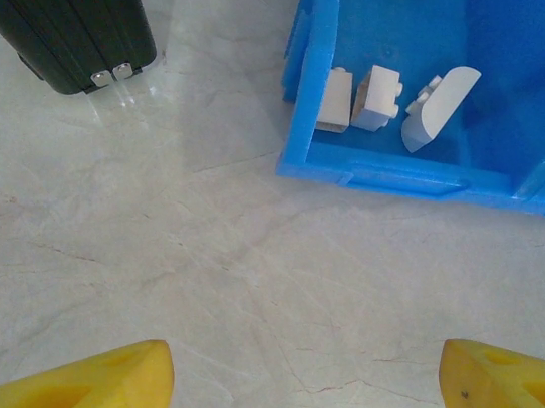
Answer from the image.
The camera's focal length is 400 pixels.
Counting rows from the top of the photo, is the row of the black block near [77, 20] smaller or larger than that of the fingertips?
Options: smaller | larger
smaller
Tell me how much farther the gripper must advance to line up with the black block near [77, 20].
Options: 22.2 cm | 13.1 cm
13.1 cm
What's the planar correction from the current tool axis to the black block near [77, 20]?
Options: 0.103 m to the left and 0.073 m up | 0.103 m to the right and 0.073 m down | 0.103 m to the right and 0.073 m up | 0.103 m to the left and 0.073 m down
0.103 m to the left and 0.073 m up
